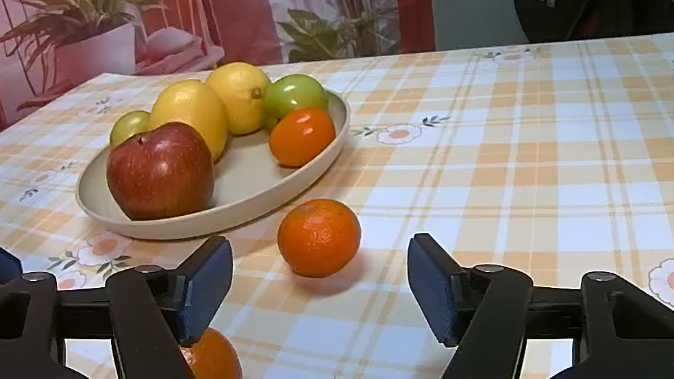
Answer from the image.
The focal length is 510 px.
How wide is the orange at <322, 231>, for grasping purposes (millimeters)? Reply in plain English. A grasp on the orange at <322, 231> requires a jaw opening of about 38 mm.
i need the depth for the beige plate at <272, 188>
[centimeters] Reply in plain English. In this image, the depth of the beige plate at <272, 188> is roughly 26.6 cm.
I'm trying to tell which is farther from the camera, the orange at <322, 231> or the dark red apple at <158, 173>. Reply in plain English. Between the orange at <322, 231> and the dark red apple at <158, 173>, the more distant from the lens is the dark red apple.
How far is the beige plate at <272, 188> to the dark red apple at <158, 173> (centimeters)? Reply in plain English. The vector from the beige plate at <272, 188> to the dark red apple at <158, 173> has a length of 6.0 cm.
